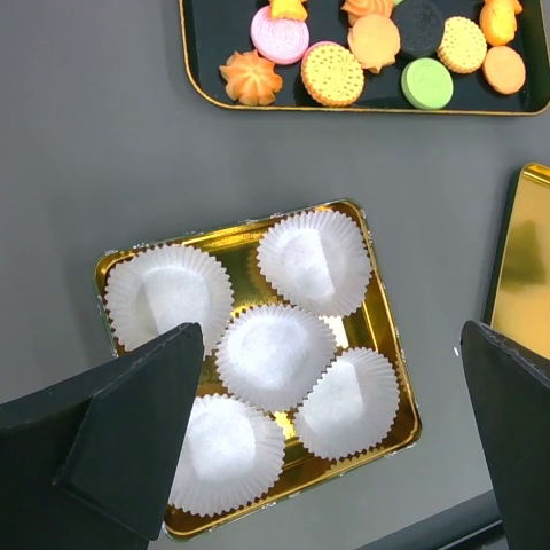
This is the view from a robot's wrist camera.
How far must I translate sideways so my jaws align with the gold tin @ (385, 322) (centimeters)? right 3.8 centimeters
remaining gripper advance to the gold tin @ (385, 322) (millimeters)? ~92 millimeters
